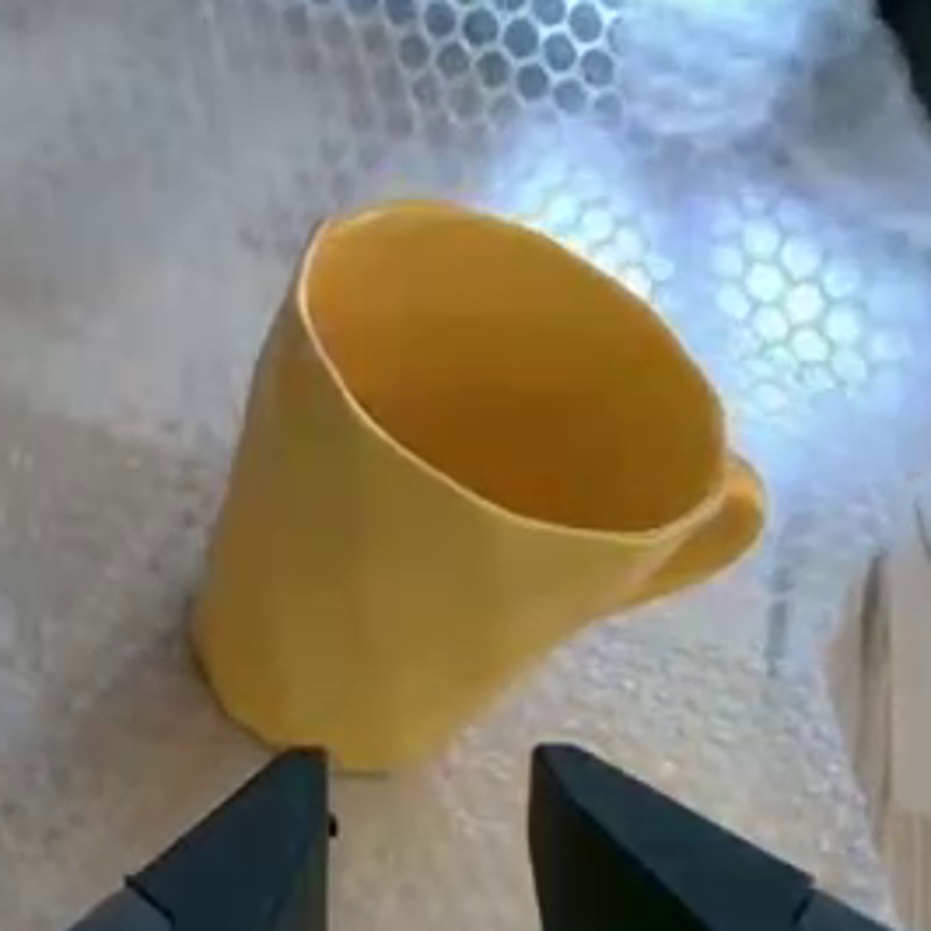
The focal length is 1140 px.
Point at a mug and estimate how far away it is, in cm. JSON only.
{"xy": [432, 526], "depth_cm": 19.0}
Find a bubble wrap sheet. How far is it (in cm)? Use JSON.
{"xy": [12, 271], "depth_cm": 32.6}
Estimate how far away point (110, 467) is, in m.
0.294
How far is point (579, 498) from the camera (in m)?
0.244
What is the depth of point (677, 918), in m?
0.071
